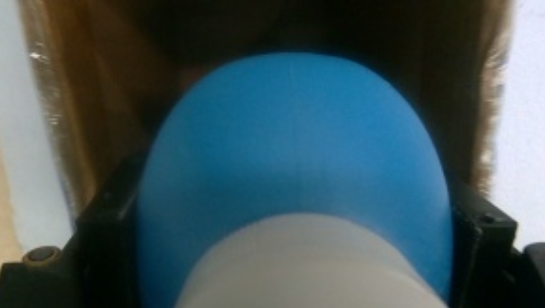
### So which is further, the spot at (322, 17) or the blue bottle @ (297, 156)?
spot at (322, 17)

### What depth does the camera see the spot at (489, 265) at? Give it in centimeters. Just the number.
7.7

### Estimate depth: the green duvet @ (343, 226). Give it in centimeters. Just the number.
not visible

